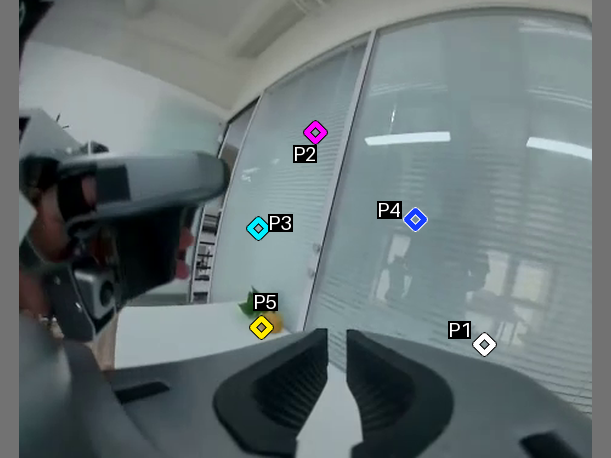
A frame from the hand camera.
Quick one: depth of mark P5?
0.731 metres.
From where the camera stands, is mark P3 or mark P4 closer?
Mark P4.
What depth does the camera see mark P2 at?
0.897 metres.
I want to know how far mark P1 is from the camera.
0.276 metres.
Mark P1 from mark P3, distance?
1.125 metres.
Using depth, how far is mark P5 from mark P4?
0.736 metres.
